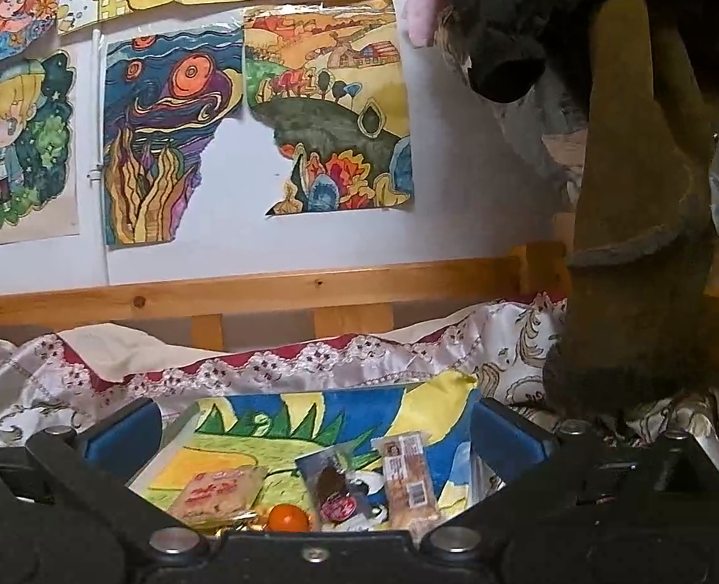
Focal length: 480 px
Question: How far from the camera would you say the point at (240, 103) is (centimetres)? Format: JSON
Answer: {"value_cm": 71.5}

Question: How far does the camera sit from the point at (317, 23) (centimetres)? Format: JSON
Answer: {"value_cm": 70.4}

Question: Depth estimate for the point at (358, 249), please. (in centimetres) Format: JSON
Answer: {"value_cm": 76.0}

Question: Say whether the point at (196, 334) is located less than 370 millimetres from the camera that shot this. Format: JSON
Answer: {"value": false}

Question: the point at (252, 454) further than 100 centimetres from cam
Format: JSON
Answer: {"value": false}

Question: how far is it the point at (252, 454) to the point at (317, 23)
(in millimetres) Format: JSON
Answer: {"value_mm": 660}

